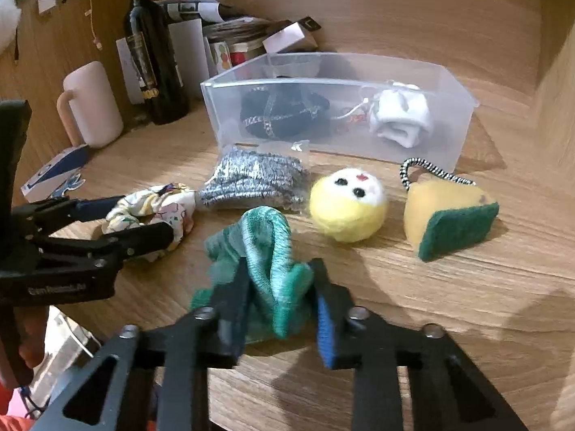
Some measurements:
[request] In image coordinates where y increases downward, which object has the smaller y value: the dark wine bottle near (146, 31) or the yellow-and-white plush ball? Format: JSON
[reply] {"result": "the dark wine bottle"}
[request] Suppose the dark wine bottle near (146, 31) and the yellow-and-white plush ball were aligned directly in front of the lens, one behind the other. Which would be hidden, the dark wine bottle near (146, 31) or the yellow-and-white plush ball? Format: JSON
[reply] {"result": "the dark wine bottle"}
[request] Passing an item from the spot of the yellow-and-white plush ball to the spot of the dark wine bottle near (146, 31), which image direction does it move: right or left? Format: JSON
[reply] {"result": "left"}
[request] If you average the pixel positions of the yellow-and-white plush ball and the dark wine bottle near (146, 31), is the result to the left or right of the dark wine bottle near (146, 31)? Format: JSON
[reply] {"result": "right"}
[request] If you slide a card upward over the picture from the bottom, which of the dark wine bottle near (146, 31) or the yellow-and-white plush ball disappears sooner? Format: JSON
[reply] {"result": "the yellow-and-white plush ball"}
